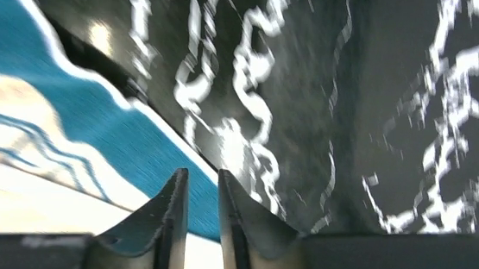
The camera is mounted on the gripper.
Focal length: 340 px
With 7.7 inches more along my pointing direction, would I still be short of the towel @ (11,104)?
No.
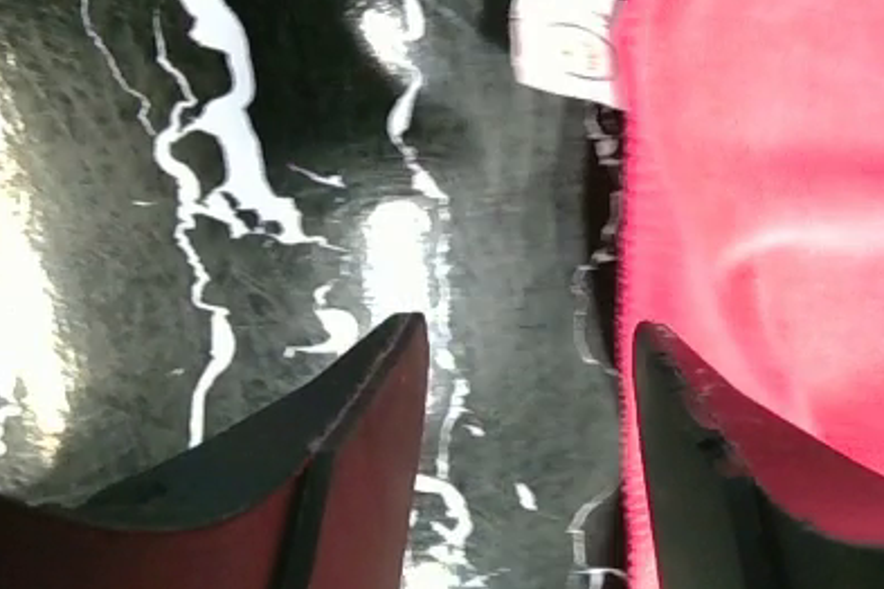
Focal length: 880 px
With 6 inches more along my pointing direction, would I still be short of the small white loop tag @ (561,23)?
No.
